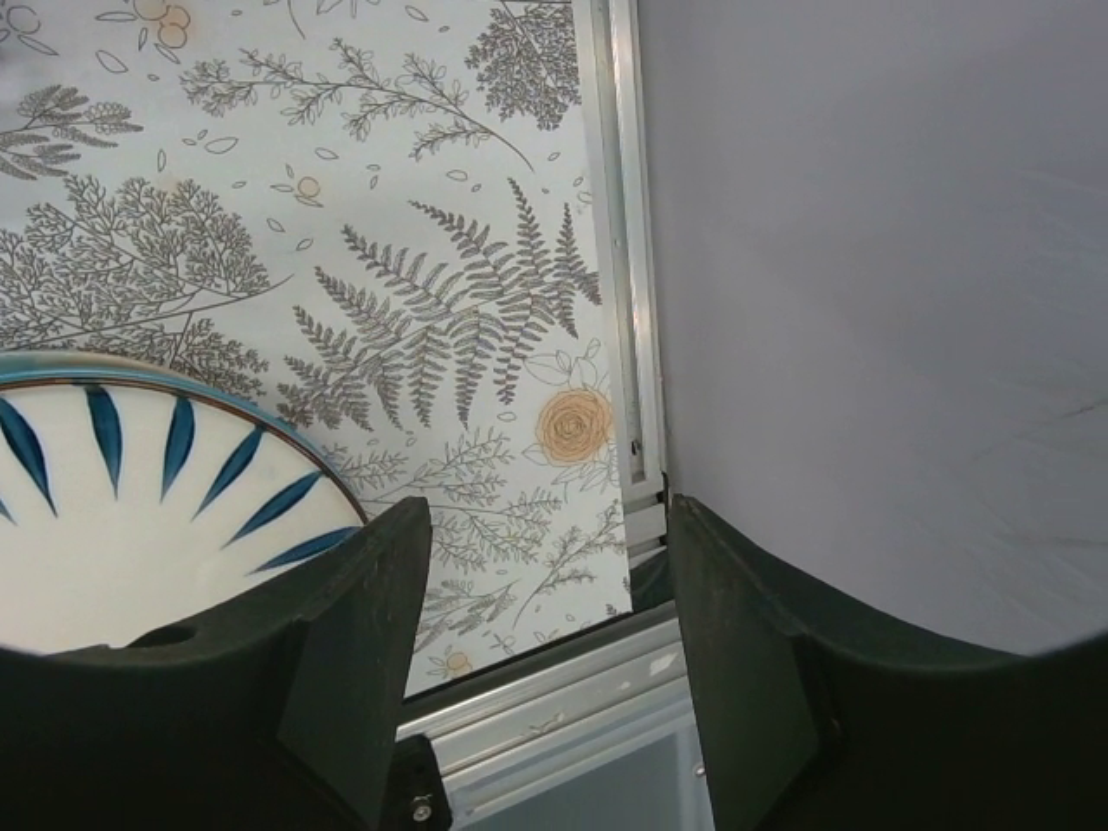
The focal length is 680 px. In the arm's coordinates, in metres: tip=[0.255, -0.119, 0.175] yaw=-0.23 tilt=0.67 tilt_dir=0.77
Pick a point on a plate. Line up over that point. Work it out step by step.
Plate: pixel (141, 502)
Spot straight below the gripper: (402, 354)
Gap right in the picture ≈ -0.104 m
Gap up in the picture ≈ -0.040 m
Picture right, in the arm's axes = (cos(yaw), sin(yaw)) = (cos(-0.23), sin(-0.23)) = (0.974, -0.228)
Picture up, in the arm's axes = (-sin(yaw), cos(yaw)) = (0.228, 0.974)
Move = gap right × picture right + gap up × picture up = -0.104 × (0.974, -0.228) + (-0.040) × (0.228, 0.974) = (-0.110, -0.015) m
Target = tip + move = (0.255, -0.119) + (-0.110, -0.015) = (0.145, -0.134) m
Length of the move = √((-0.110)² + (-0.015)²) = 0.111 m
Lined up already (within 0.02 m)? 0.111 ≥ 0.02, so no
